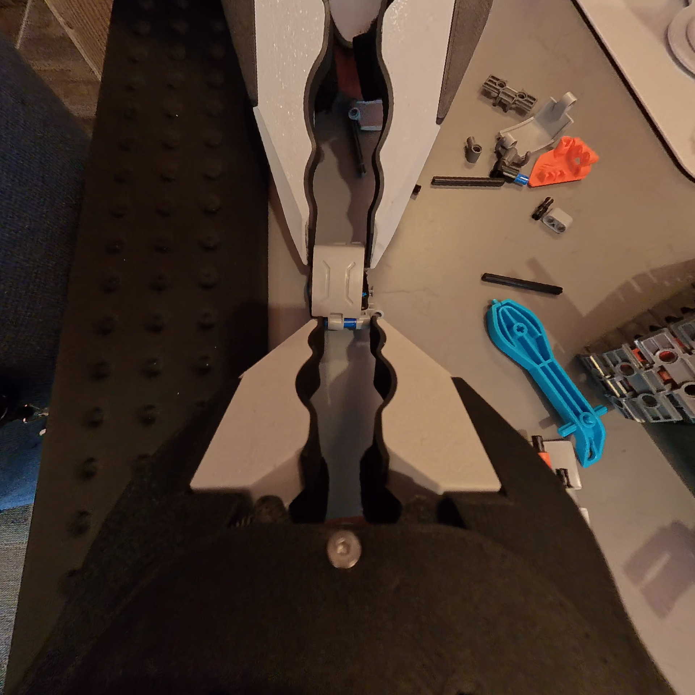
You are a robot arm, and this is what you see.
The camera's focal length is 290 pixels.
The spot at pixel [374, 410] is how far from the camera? About 6.2 inches from the camera.
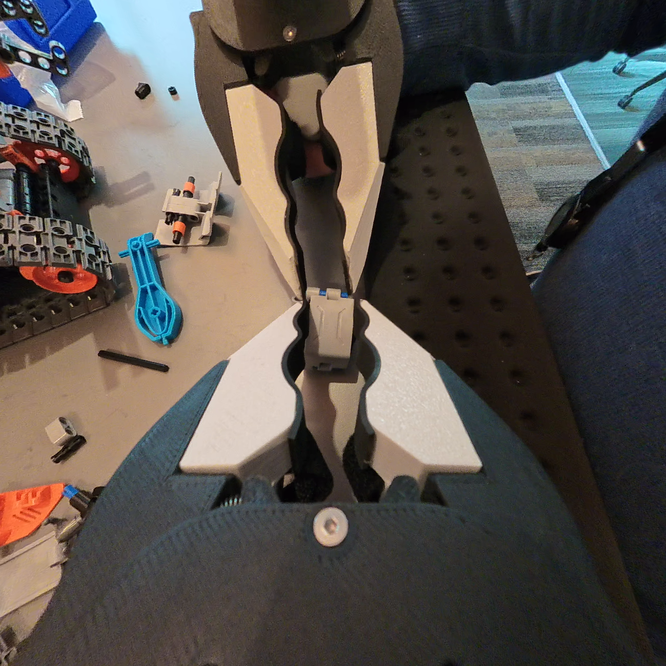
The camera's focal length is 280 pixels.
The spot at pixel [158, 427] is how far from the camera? About 2.8 inches from the camera.
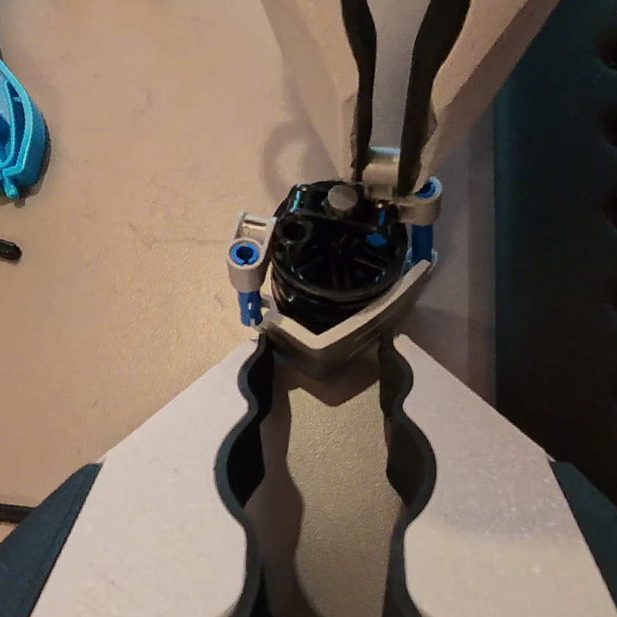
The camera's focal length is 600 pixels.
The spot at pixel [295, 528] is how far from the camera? About 5.4 inches from the camera.
